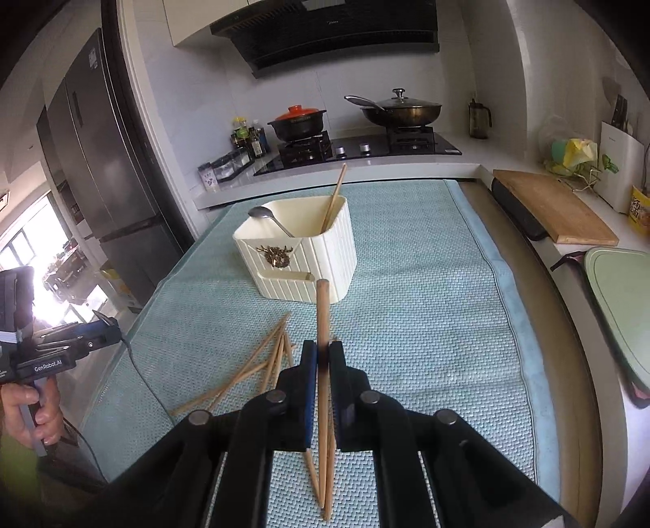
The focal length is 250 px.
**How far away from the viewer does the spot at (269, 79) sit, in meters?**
Its depth is about 0.951 meters.

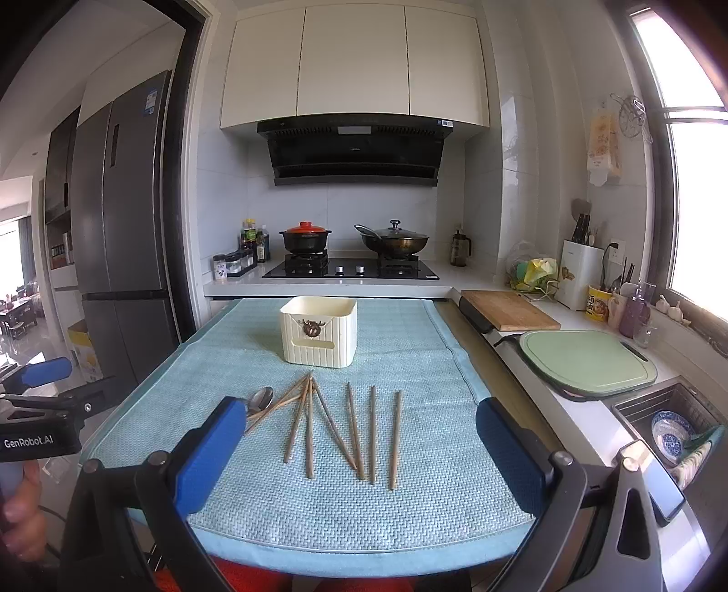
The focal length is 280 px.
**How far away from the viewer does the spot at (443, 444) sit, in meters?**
Its depth is about 0.402 meters.

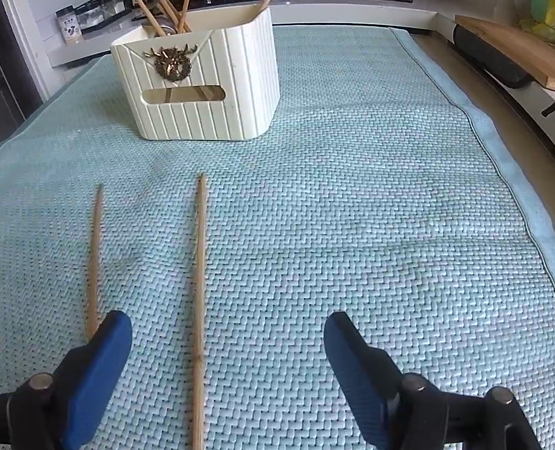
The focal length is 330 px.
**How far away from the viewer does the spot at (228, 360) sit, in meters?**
Its depth is about 0.187 meters.

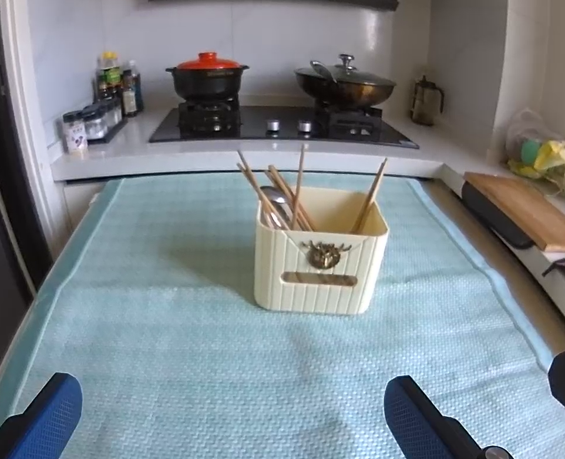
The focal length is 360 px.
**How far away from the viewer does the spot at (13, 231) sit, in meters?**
Its depth is about 0.785 meters.

